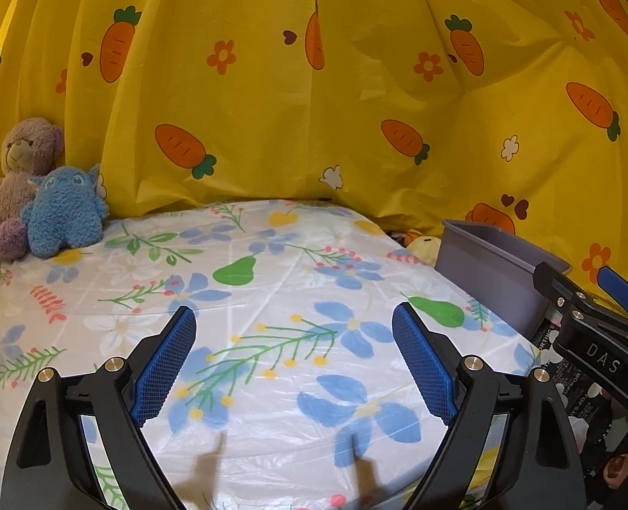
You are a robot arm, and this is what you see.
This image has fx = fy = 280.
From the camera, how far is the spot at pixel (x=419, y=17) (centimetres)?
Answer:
44.0 cm
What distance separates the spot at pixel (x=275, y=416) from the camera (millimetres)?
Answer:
195 mm
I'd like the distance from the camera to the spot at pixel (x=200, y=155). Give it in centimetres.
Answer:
56.0 cm
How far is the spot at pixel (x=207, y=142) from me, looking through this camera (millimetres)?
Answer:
550 mm
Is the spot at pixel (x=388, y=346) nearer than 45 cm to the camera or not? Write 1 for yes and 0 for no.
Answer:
1
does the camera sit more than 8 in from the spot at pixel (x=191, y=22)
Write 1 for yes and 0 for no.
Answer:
1
